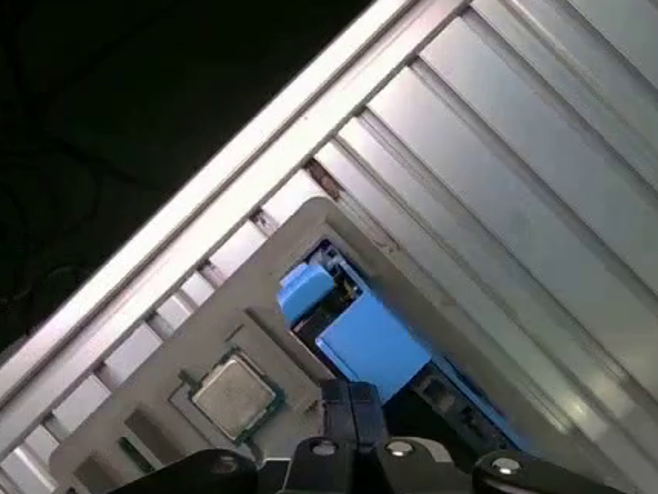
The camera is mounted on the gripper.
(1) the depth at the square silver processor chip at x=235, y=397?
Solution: The square silver processor chip at x=235, y=397 sits about 30.4 centimeters away.
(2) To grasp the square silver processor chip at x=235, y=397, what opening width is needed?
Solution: I'd say 3.5 centimeters.
